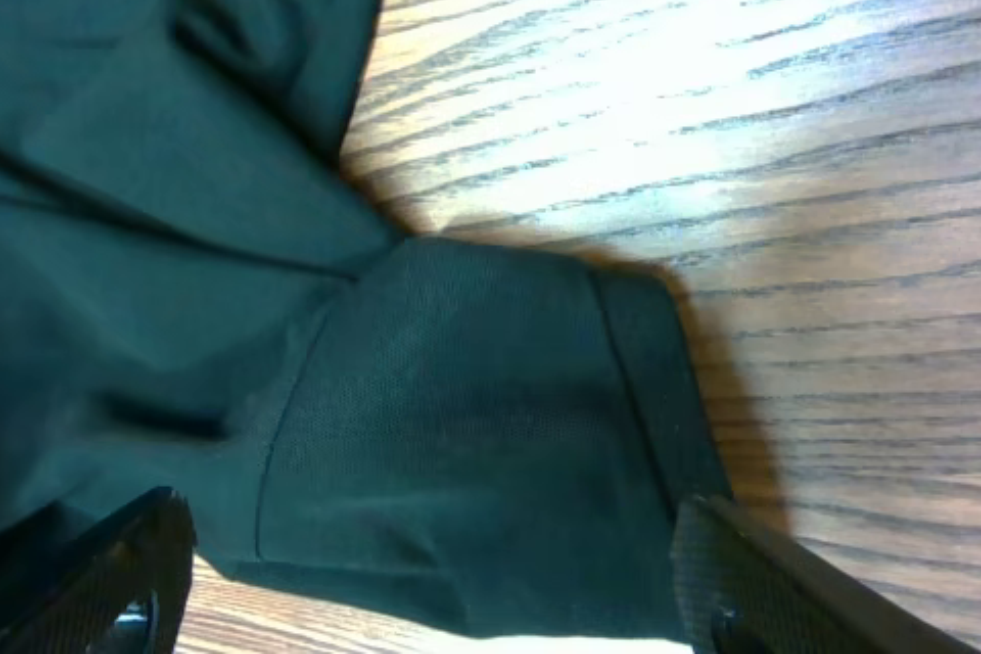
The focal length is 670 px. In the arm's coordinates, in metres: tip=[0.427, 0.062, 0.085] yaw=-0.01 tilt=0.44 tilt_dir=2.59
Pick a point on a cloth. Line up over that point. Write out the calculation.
Cloth: pixel (113, 309)
Where the gripper would land: (555, 357)
Error right in the image: about -0.152 m
Error up in the image: about -0.002 m
Image right, in the arm's axes = (cos(yaw), sin(yaw)) = (cos(-0.01), sin(-0.01)) = (1.000, -0.010)
Image up, in the arm's axes = (-sin(yaw), cos(yaw)) = (0.010, 1.000)
Move = error right * image right + error up * image up = -0.152 * (1.000, -0.010) + (-0.002) * (0.010, 1.000) = (-0.152, 0.000) m
Goal = tip + move = (0.427, 0.062) + (-0.152, 0.000) = (0.275, 0.062) m
Distance to move = sqrt((-0.152)^2 + 0.000^2) = 0.152 m
Already lined up (within 0.02 m)? 0.152 >= 0.02, so no
